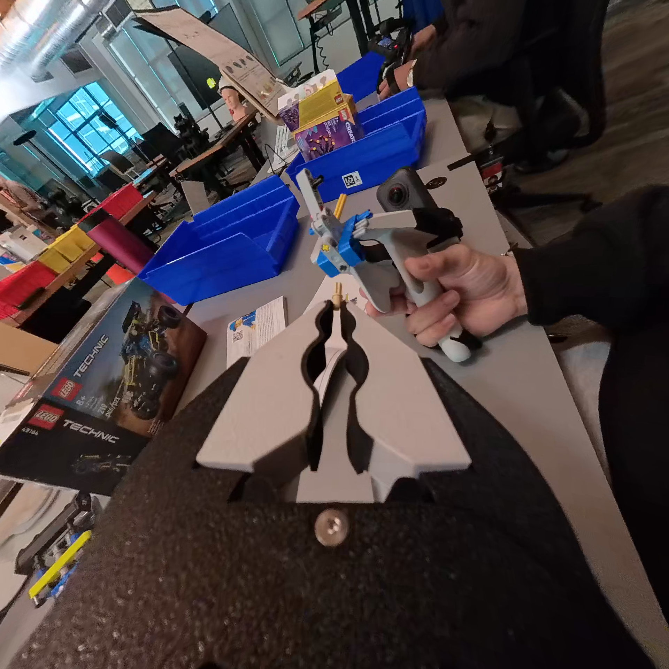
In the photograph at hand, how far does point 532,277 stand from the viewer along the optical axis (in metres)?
0.234

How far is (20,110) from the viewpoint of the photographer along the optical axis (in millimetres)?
4957

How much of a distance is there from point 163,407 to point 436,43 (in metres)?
1.027

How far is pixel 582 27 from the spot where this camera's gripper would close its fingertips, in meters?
1.064

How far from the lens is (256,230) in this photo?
2.179 ft

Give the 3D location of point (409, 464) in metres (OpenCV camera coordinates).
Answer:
(0.017, 0.030, 0.064)

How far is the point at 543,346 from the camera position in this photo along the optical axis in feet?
0.781

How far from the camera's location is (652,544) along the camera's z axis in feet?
0.503

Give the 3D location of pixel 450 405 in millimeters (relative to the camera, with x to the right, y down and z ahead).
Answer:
(33, 20, 79)

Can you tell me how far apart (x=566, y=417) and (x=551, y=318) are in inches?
3.35

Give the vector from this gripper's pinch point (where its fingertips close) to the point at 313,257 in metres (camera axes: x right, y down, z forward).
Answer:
(-0.013, -0.033, 0.019)

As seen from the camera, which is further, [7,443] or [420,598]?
[7,443]

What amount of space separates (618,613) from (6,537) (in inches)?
25.94

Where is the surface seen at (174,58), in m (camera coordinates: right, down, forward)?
(-2.518, -4.358, 4.424)

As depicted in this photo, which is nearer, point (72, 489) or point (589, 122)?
point (72, 489)

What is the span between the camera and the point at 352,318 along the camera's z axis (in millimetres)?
121

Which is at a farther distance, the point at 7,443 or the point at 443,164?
the point at 443,164

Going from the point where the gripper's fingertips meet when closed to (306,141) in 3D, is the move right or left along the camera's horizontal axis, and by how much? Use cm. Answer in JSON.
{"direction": "left", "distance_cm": 6.4}

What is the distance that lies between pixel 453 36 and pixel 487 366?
85.3 centimetres

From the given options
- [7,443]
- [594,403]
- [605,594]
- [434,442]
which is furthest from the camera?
[7,443]

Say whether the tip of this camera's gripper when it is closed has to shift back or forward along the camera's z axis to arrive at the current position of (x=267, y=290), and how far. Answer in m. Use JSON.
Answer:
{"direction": "forward", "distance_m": 0.352}

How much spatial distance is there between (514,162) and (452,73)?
1.232ft

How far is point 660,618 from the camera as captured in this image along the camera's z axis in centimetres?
13.7

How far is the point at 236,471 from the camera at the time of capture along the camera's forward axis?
63 millimetres

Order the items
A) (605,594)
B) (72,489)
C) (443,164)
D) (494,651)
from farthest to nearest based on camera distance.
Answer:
(443,164) > (72,489) > (605,594) > (494,651)

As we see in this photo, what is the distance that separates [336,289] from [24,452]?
0.342 m

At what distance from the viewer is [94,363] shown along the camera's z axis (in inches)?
12.97
